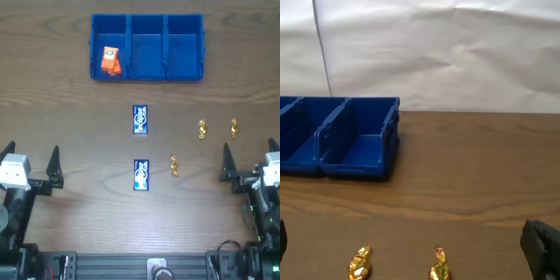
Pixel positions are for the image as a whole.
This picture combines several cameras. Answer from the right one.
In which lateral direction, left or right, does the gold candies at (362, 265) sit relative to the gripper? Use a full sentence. The gold candies at (362, 265) is positioned to the gripper's left.
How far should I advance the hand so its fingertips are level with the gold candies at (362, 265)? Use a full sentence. Along the tool axis, the gold candies at (362, 265) sits beyond the tool tip by 9.8 cm.
